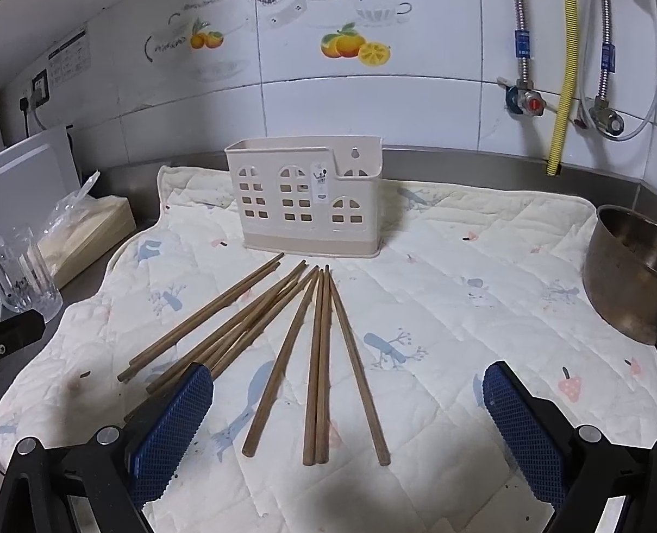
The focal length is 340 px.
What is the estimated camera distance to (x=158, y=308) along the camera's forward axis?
0.361 m

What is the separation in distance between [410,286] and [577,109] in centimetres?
38.1

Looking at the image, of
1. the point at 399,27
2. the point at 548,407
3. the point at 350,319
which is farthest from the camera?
the point at 399,27

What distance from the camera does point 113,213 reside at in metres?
0.529

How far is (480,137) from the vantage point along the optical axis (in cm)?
43.3

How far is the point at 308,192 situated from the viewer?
1.275ft

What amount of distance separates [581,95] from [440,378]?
43.5 cm

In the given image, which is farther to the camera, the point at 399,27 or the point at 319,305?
the point at 399,27

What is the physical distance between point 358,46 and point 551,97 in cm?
29.4

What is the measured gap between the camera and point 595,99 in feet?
1.045

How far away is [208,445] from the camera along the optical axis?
216 millimetres

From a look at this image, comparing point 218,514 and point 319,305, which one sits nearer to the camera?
point 218,514

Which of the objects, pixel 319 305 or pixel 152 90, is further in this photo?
pixel 152 90

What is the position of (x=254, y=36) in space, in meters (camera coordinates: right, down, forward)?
(-0.119, -0.355, 0.418)

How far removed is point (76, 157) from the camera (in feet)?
2.009

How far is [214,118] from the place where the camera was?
1.667 feet

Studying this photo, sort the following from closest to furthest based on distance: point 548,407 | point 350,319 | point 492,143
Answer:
point 548,407 < point 350,319 < point 492,143

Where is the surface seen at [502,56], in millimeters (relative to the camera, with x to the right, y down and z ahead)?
(240, -300, 356)

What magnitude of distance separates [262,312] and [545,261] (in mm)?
368

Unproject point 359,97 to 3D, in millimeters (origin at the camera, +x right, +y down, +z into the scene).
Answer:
(43, -248, 445)

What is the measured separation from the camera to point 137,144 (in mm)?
564

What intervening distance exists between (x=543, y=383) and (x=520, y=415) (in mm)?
209

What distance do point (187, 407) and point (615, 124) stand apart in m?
0.520
